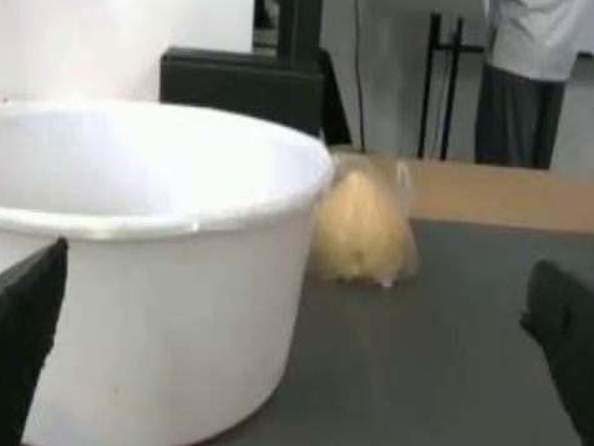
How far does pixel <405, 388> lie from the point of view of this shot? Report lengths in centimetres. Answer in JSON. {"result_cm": 33.9}
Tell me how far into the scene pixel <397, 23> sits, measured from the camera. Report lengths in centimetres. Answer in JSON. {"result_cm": 301.3}
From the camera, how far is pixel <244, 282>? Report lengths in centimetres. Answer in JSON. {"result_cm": 25.1}
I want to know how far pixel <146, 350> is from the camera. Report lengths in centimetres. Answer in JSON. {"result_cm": 23.7}
